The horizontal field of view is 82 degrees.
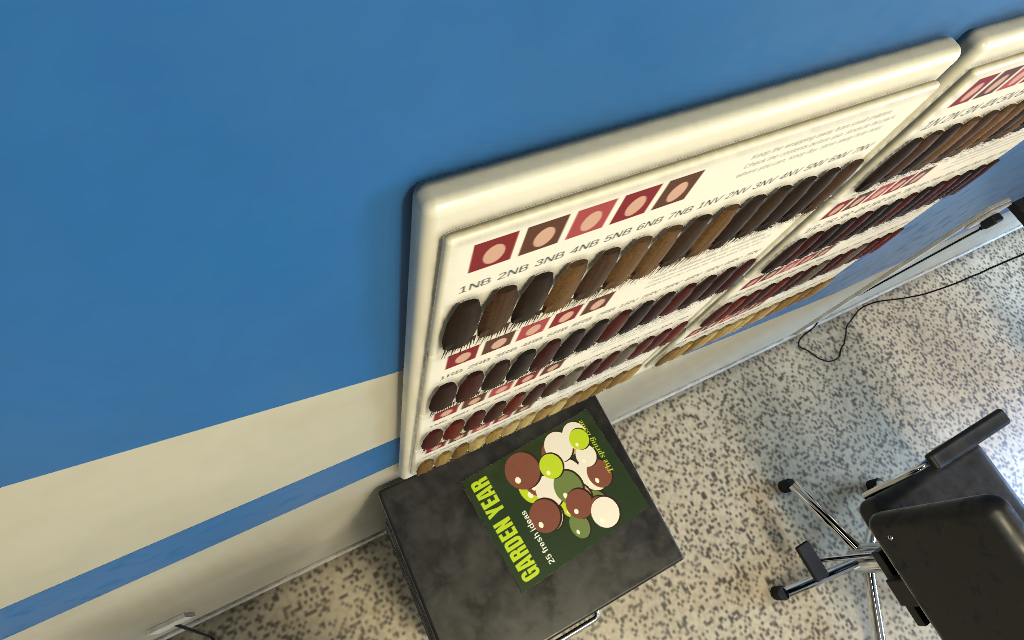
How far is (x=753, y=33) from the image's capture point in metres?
0.324

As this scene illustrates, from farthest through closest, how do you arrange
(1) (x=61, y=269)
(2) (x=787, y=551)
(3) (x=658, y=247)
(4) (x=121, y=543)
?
(2) (x=787, y=551)
(4) (x=121, y=543)
(3) (x=658, y=247)
(1) (x=61, y=269)

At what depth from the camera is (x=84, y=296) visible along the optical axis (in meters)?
0.264

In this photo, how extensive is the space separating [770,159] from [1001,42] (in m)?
0.218

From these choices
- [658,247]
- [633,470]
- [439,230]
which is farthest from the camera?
[633,470]

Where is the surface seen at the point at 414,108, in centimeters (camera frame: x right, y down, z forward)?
(-4.2, -9.1, 25.5)

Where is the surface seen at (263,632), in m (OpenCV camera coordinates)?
(-0.683, 0.859, 1.633)

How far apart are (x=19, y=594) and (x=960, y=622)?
1713mm

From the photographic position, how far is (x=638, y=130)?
0.340 m

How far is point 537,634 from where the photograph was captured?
0.975m

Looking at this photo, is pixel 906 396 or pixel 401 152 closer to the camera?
pixel 401 152

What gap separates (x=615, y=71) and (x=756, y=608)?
204.9cm

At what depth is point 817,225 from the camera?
0.674m

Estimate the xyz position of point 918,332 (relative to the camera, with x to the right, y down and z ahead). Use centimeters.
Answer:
(170.3, 5.2, 248.9)

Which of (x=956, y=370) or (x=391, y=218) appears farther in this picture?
(x=956, y=370)

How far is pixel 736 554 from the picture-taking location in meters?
1.960

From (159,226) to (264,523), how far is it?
75.1cm

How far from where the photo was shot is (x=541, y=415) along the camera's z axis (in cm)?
93.3

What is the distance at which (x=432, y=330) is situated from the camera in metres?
0.419

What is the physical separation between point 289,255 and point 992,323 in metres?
3.170

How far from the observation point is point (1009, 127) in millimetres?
656

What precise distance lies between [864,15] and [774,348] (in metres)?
2.145

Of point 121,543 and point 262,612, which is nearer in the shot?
point 121,543
